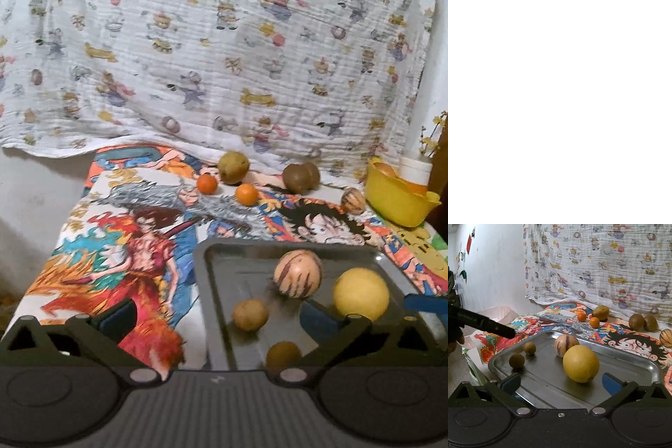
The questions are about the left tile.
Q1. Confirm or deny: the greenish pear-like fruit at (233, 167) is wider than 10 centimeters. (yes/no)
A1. no

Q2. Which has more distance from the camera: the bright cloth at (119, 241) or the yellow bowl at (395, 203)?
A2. the yellow bowl

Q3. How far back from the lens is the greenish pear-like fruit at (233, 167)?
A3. around 41.9 centimeters

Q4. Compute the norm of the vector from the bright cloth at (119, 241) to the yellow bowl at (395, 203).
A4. around 52.6 centimeters

